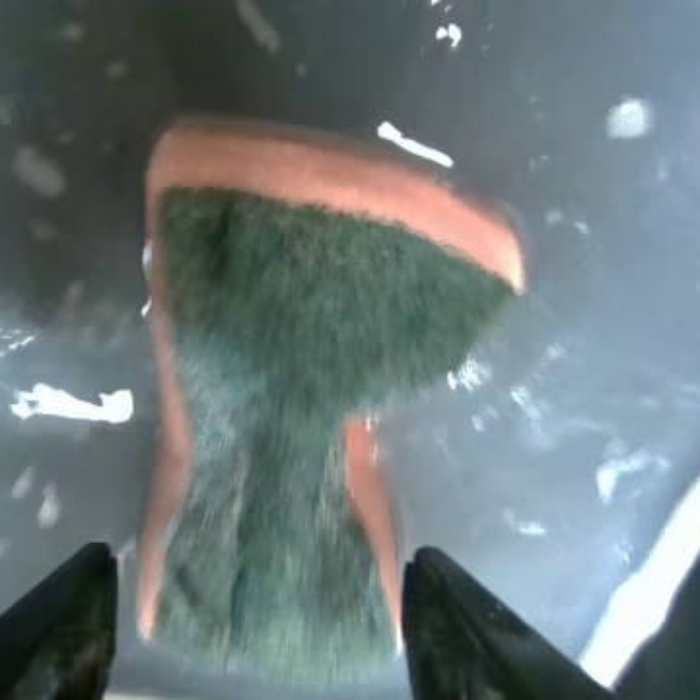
1. From the wrist cam's point of view, where is the sponge relative to the gripper's aim, horizontally and vertically (mm)? Format: JSON Use signs: + is right and up.
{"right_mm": 11, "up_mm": 42}
2. What distance separates the sponge from the camera (mm)? Format: JSON
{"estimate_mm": 92}
